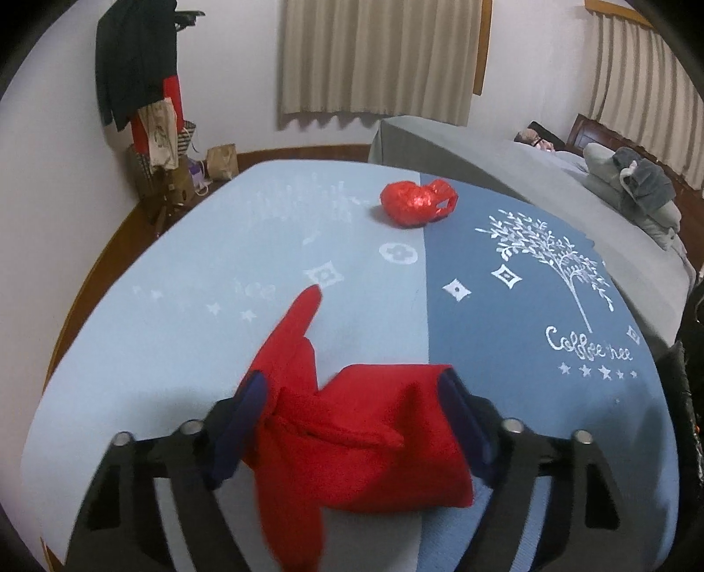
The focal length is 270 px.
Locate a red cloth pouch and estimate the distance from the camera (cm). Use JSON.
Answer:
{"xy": [374, 423], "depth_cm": 11.8}

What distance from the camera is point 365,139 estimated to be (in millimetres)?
1851

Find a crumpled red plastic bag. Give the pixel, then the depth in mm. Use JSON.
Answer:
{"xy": [416, 203], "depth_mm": 244}

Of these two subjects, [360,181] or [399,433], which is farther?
[360,181]

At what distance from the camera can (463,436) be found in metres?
0.078

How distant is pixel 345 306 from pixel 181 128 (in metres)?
1.360

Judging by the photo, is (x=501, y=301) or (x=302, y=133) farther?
(x=302, y=133)

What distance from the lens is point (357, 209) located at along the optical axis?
0.921 ft

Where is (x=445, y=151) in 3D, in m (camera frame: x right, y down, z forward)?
(0.380, -0.601, 0.923)

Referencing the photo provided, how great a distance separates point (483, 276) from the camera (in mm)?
216

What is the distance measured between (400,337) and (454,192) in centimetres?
19.8

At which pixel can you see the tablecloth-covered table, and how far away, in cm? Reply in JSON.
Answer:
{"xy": [176, 308], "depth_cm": 16.7}

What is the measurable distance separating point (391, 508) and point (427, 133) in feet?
4.414

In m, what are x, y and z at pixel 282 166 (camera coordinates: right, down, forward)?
(-0.109, -0.211, 0.380)

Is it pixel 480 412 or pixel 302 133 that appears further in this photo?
pixel 302 133

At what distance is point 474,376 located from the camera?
14.8 centimetres

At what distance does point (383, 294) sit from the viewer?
192 mm

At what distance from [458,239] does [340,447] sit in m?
0.226

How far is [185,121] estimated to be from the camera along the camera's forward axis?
1.079 m

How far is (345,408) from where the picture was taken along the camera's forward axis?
12.2 centimetres
